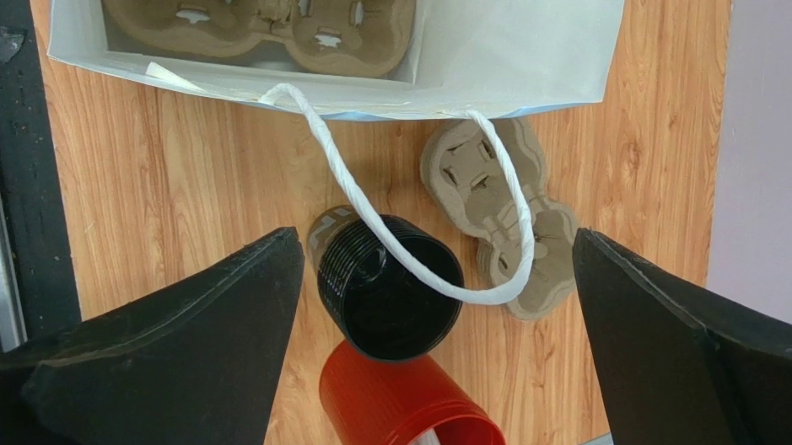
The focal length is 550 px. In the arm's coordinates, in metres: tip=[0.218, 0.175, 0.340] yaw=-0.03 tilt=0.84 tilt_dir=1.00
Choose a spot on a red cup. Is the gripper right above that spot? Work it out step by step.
Red cup: at (408, 438)
Spot straight below the gripper: (238, 134)
Gap right in the picture ≈ 0.073 m
Gap up in the picture ≈ -0.203 m
Picture right, in the arm's axes = (cos(yaw), sin(yaw)) = (cos(-0.03), sin(-0.03)) = (1.000, -0.030)
Picture up, in the arm's axes = (-sin(yaw), cos(yaw)) = (0.030, 1.000)
Move = gap right * picture right + gap up * picture up = 0.073 * (1.000, -0.030) + (-0.203) * (0.030, 1.000) = (0.067, -0.205) m
Target = tip + move = (0.218, 0.175) + (0.067, -0.205) = (0.285, -0.030) m
Length of the move = sqrt(0.067^2 + (-0.205)^2) = 0.216 m
Lined up (within 0.02 m)? 0.216 >= 0.02, so no
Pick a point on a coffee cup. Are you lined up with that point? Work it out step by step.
Coffee cup: at (388, 306)
Spot straight below the gripper: (238, 134)
Gap right in the picture ≈ 0.086 m
Gap up in the picture ≈ -0.130 m
Picture right, in the arm's axes = (cos(yaw), sin(yaw)) = (cos(-0.03), sin(-0.03)) = (1.000, -0.030)
Picture up, in the arm's axes = (-sin(yaw), cos(yaw)) = (0.030, 1.000)
Move = gap right * picture right + gap up * picture up = 0.086 * (1.000, -0.030) + (-0.130) * (0.030, 1.000) = (0.082, -0.133) m
Target = tip + move = (0.218, 0.175) + (0.082, -0.133) = (0.300, 0.042) m
Length of the move = sqrt(0.082^2 + (-0.133)^2) = 0.156 m
Lined up (within 0.02 m)? 0.156 >= 0.02, so no
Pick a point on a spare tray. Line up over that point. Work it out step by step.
Spare tray: at (497, 211)
Spot straight below the gripper: (238, 134)
Gap right in the picture ≈ 0.204 m
Gap up in the picture ≈ -0.076 m
Picture right, in the arm's axes = (cos(yaw), sin(yaw)) = (cos(-0.03), sin(-0.03)) = (1.000, -0.030)
Picture up, in the arm's axes = (-sin(yaw), cos(yaw)) = (0.030, 1.000)
Move = gap right * picture right + gap up * picture up = 0.204 * (1.000, -0.030) + (-0.076) * (0.030, 1.000) = (0.202, -0.082) m
Target = tip + move = (0.218, 0.175) + (0.202, -0.082) = (0.420, 0.093) m
Length of the move = sqrt(0.202^2 + (-0.082)^2) = 0.218 m
Lined up before the move (within 0.02 m)? 0.218 >= 0.02, so no
